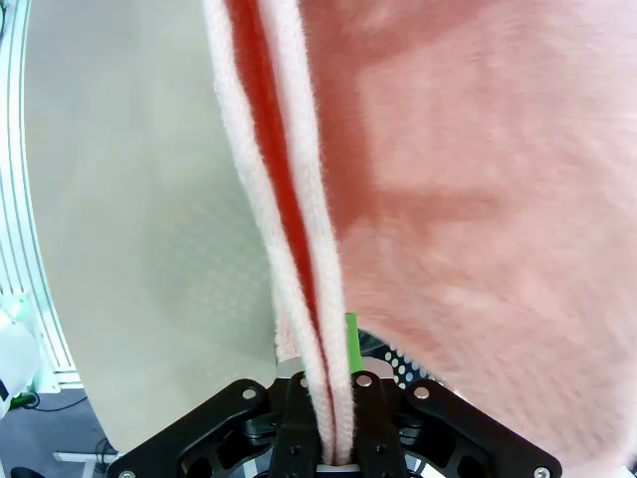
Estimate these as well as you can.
measured depth of the spot at (x=202, y=96) (centimeters) = 44.5
the spot at (x=80, y=180) depth (centimeters) = 42.3
the spot at (x=202, y=96)–the spot at (x=146, y=383) distance (centimeters) = 46.5
measured depth of the spot at (x=181, y=310) (centimeters) = 51.6
the spot at (x=106, y=266) distance from lens (centimeters) = 46.5
the spot at (x=146, y=383) z distance from camera (centimeters) = 53.0
farther from camera (the spot at (x=179, y=56) vs the spot at (x=206, y=304)) = spot at (x=206, y=304)
